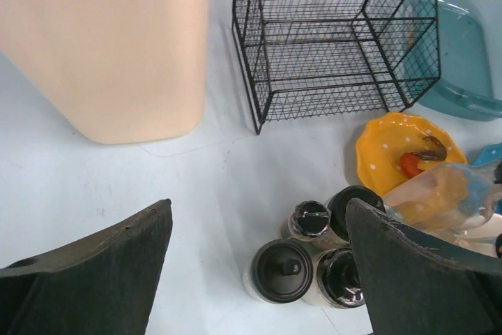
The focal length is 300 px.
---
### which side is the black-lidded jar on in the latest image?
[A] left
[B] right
B

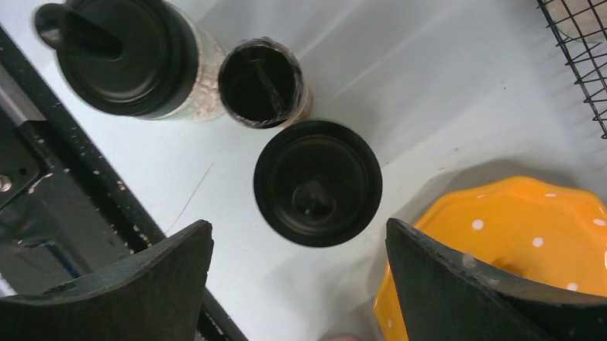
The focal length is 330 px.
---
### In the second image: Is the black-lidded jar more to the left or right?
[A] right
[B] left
B

